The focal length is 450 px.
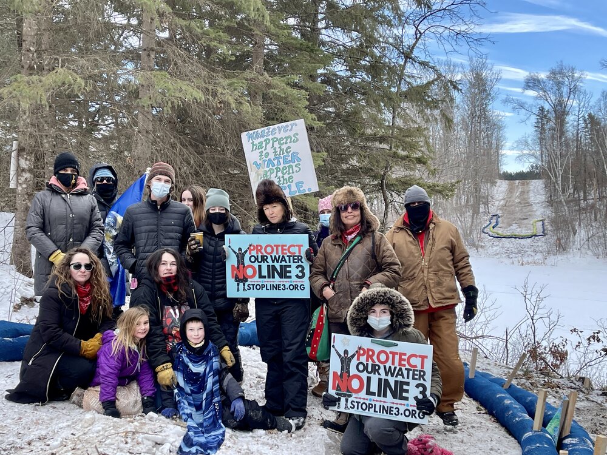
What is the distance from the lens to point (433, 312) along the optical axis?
463 cm

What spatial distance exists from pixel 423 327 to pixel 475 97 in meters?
37.4

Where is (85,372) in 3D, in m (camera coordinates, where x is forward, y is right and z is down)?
(4.12, -2.01, 1.33)

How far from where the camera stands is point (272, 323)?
4.40 m

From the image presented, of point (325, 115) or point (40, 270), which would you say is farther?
point (325, 115)

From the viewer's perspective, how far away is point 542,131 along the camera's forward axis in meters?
38.6

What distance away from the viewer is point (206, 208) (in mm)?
4547

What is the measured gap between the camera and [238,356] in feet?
15.9

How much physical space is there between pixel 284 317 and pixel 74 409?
2.04m

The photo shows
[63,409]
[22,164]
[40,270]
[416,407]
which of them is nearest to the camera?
[416,407]

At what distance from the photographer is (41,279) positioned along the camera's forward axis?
497 cm

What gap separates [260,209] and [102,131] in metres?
7.24

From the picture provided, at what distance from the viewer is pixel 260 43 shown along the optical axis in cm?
1138

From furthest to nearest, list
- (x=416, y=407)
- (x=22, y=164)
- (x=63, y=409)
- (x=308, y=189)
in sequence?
1. (x=22, y=164)
2. (x=308, y=189)
3. (x=63, y=409)
4. (x=416, y=407)

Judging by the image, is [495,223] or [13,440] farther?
[495,223]

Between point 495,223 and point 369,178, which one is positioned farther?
point 495,223

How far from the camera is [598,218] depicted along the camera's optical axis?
1200 inches

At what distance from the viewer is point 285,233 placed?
14.5 ft

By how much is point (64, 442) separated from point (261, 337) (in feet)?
5.91

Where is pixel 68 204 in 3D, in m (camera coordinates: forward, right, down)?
(5.05, -2.65, -0.26)

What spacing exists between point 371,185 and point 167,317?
10.3 meters

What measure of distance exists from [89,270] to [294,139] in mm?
3318

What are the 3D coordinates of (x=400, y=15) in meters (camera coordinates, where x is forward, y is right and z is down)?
(13.00, 2.83, -6.16)
